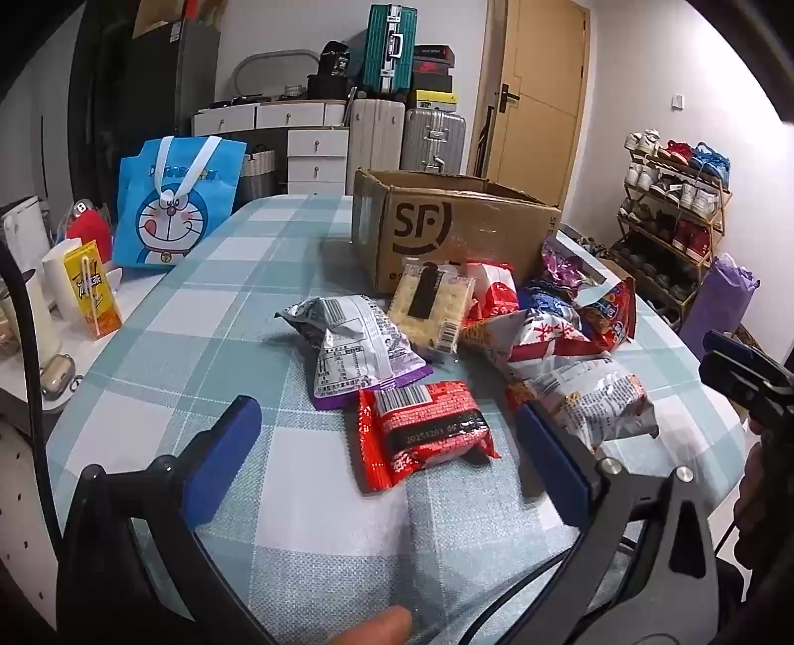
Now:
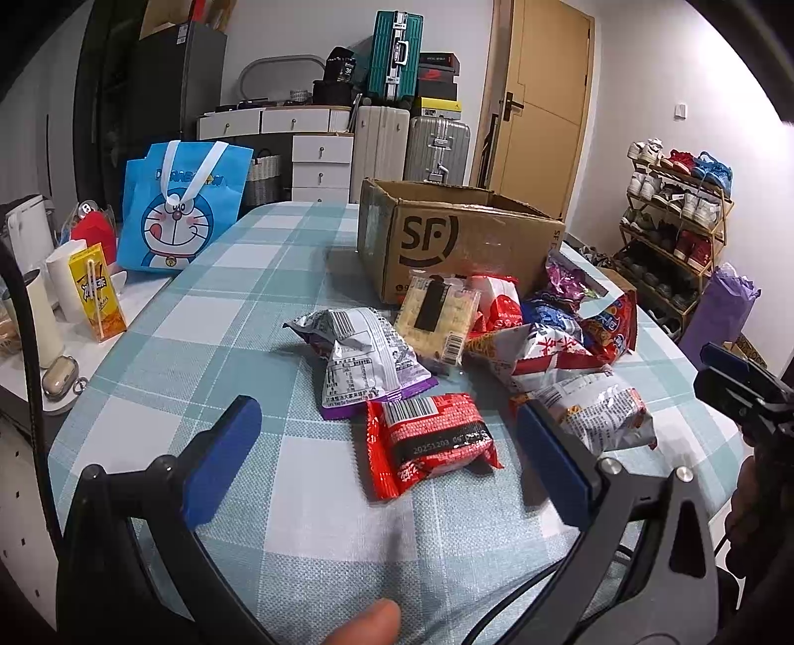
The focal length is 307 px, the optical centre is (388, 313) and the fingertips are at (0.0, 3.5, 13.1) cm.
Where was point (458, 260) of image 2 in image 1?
[452, 247]
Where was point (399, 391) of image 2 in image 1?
[392, 380]
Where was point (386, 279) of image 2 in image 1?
[380, 267]
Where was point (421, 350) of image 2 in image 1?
[415, 338]
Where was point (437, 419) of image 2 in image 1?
[431, 408]
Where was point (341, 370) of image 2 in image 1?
[333, 359]
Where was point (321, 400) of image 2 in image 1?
[313, 389]
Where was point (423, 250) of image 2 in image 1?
[416, 238]
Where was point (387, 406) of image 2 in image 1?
[379, 395]
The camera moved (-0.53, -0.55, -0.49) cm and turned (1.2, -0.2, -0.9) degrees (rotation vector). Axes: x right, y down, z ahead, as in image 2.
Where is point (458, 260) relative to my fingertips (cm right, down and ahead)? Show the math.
Same point in image 1: (452, 247)
Lens distortion: small
With the camera's turn undone = (452, 247) rotated by (-1.2, 0.2, 0.9) degrees = (454, 255)
Disparity in y = 255 - 260 = -5 px, too small to triangulate
Depth by eye ≈ 34.4 cm
Right of the camera ≈ 8.1 cm
Down from the camera ≈ -6.2 cm
From the fingertips = (right, down, depth) - fingertips = (8.1, -6.2, 34.4) - (0.0, 3.5, 13.1) = (8.1, -9.7, 21.3) cm
Between the fingers? no
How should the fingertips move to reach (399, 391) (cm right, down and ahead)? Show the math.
Same point in image 1: (392, 380)
Lens distortion: small
With the camera's turn undone = (392, 380) rotated by (-1.2, 0.2, 0.9) degrees = (392, 387)
Disparity in x = 392 - 399 = -7 px, too small to triangulate
Depth by eye ≈ 24.8 cm
Right of the camera = (x - centre x) * depth / focal length = (399 - 388) * 24.8 / 307 = 0.9 cm
Down from the camera = (y - centre y) * depth / focal length = (391 - 313) * 24.8 / 307 = 6.3 cm
From the fingertips = (right, down, depth) - fingertips = (0.9, 6.3, 24.8) - (0.0, 3.5, 13.1) = (0.9, 2.8, 11.7) cm
Between the fingers? no
